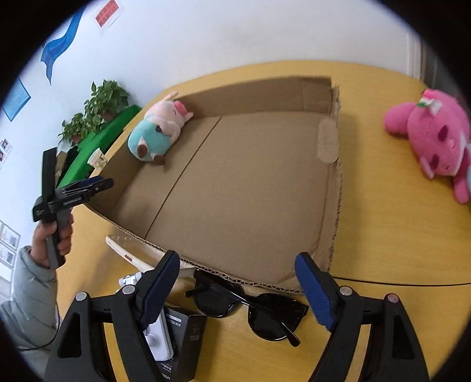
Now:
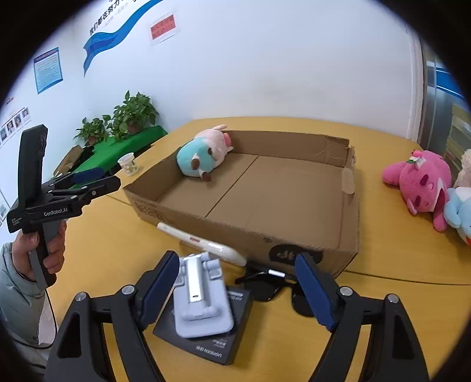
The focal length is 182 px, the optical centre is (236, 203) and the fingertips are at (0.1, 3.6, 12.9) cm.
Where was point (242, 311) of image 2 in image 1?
[182, 336]
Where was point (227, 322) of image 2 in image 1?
[164, 352]
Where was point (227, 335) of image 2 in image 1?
[172, 360]
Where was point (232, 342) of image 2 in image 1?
[176, 367]
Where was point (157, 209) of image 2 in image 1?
[112, 213]
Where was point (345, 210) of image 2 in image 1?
[330, 183]
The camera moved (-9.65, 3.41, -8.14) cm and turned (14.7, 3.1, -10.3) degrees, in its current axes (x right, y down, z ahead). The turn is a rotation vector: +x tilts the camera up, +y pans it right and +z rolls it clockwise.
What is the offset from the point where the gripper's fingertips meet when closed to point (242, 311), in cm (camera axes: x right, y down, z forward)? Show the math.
In image 1: (182, 336)
Lens distortion: too large to triangulate
Depth by eye ≈ 18.2 cm
Right of the camera ≈ 0.6 cm
Down from the camera ≈ 12.4 cm
From the fingertips = (right, down, depth) - fingertips = (0.6, 12.4, 18.2) - (0.1, 3.6, 12.9) = (0.5, 8.8, 5.3) cm
If I closed now, would that point be between the fingertips? no
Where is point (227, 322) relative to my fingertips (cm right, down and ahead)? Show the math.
In image 1: (164, 352)
Lens distortion: too large to triangulate
Depth by eye ≈ 16.2 cm
Right of the camera ≈ -1.0 cm
Down from the camera ≈ 12.7 cm
From the fingertips = (right, down, depth) - fingertips = (-1.0, 12.7, 16.2) - (0.1, 3.6, 12.9) = (-1.1, 9.1, 3.3) cm
If I closed now, would that point be between the fingertips? no
